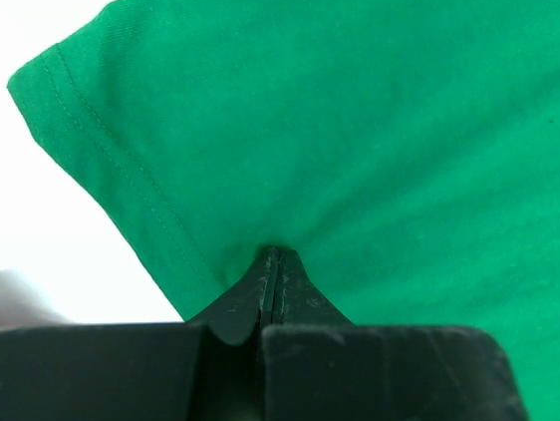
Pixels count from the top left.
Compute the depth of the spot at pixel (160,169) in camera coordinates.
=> 5.4 inches
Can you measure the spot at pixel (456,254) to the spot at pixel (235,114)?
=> 3.8 inches
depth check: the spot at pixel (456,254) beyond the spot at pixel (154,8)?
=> yes
